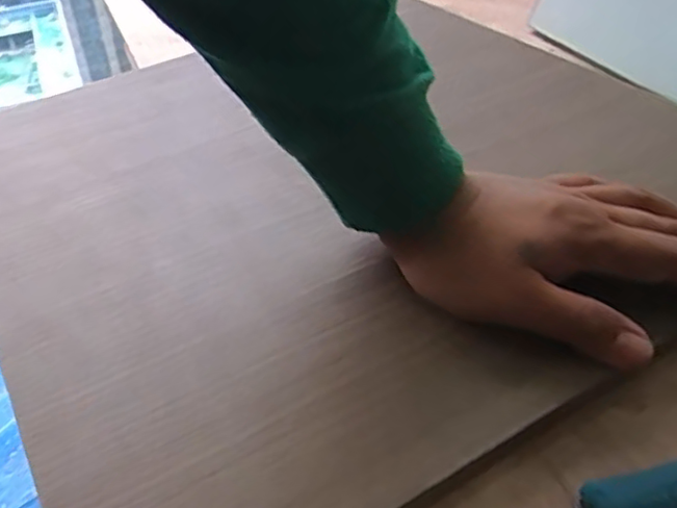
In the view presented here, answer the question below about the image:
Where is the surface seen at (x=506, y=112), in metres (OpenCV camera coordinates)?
(0.124, -0.107, 0.489)

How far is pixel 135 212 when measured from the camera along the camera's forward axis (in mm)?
380

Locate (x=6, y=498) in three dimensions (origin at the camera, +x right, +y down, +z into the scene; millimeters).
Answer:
(-509, 374, 866)

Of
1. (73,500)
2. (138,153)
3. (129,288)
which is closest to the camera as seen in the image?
(73,500)

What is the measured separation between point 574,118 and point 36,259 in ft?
1.213

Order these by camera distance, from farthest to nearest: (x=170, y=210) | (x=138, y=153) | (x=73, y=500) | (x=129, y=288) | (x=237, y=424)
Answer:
(x=138, y=153) → (x=170, y=210) → (x=129, y=288) → (x=237, y=424) → (x=73, y=500)

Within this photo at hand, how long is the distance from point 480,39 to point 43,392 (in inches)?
18.15

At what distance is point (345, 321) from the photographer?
0.311 m

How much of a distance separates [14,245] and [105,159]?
104 millimetres

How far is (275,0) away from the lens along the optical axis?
24.5 cm

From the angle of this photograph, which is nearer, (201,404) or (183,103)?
(201,404)

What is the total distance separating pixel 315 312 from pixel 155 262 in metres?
0.099

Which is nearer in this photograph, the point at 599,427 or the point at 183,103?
the point at 599,427

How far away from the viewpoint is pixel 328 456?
25.6 centimetres

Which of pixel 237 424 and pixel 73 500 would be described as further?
pixel 237 424

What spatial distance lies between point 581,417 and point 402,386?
7.8 centimetres

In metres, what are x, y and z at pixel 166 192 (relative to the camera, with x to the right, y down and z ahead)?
(-0.116, -0.042, 0.398)

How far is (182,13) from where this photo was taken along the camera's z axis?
0.251 meters

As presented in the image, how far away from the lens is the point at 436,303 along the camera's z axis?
1.029 ft

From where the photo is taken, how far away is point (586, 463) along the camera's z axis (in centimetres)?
27.7

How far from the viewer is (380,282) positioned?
0.327 metres

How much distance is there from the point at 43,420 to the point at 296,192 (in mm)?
205

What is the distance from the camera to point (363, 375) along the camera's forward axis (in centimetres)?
28.9
